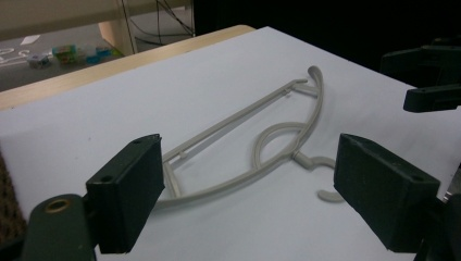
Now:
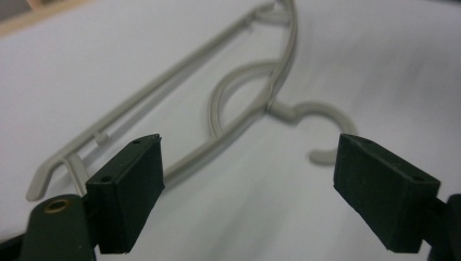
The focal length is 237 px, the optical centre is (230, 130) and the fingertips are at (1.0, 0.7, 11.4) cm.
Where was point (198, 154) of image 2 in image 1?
[241, 179]
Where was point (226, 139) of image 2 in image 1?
[262, 172]
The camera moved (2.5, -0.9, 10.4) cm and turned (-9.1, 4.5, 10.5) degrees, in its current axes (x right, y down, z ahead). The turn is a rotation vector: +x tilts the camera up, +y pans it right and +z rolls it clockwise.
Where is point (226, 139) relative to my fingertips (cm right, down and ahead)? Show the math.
In image 1: (262, 172)
Lens distortion: small
Without the rotation = (262, 172) rotated by (9.1, -4.5, -10.5) degrees = (247, 129)
Parallax in x = 247 - 226 = 21 px
Pixels from centre = 247 - 230 = 17 px
Depth = (focal length * move right - pixels from centre * move ahead) / parallax = (237 * 2.5 - 17 * 10.4) / 21 = (592.5 - 176.8) / 21 = 415.7 / 21 = 19.8 cm
Right of the camera = (x - centre x) * depth / focal length = (226 - 230) * 19.8 / 237 = -0.3 cm
Down from the camera = (y - centre y) * depth / focal length = (139 - 130) * 19.8 / 237 = 0.8 cm
From the fingertips = (right, down, depth) - fingertips = (-0.3, 0.8, 19.8) - (1.0, 0.7, 11.4) = (-1.3, 0.1, 8.4) cm
Between the fingers? no
